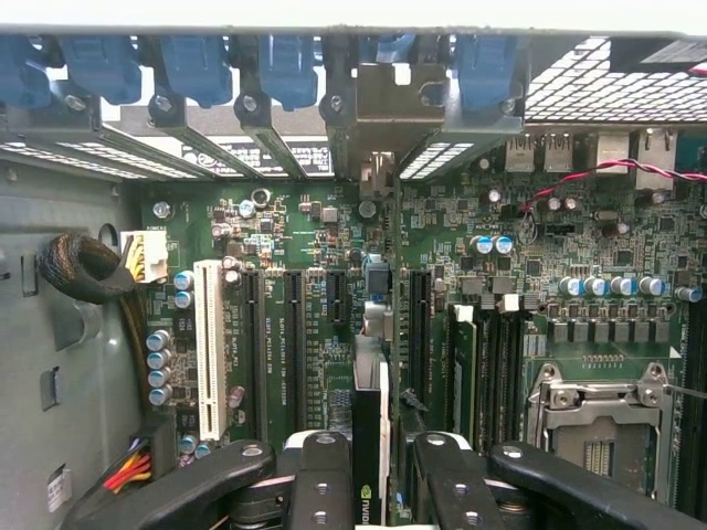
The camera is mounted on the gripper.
the depth at the gpu located at (x=375, y=387)? In inches, please. about 5.5 inches
Check if the spot at (x=694, y=257) is closer to camera than the spot at (x=39, y=81). no
Work out how far the motherboard located at (x=299, y=232) is from the camera's viewpoint. In inches, please. about 8.4 inches
Tell me which of the spot at (x=263, y=226) and the spot at (x=76, y=148) sits nearer to the lens. the spot at (x=76, y=148)
Answer this for the image: the spot at (x=169, y=359) closer to the camera than the spot at (x=593, y=124)? no
How far does the gpu located at (x=375, y=387) sit from the motherboard located at (x=299, y=232)? In inches, please. about 3.9 inches
How far from the camera would you say the spot at (x=635, y=320) is? In inches, please. about 8.6 inches
